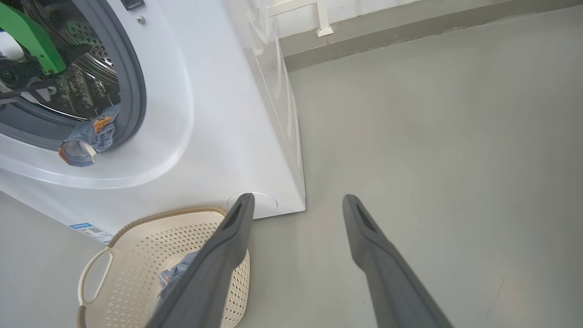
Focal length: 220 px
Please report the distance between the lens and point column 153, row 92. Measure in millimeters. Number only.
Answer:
289
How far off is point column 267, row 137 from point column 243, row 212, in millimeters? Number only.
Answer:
252
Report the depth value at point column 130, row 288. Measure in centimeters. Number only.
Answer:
44
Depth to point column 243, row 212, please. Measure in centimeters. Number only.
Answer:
9
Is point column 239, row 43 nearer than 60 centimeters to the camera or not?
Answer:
Yes
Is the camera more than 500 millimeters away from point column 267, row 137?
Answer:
No
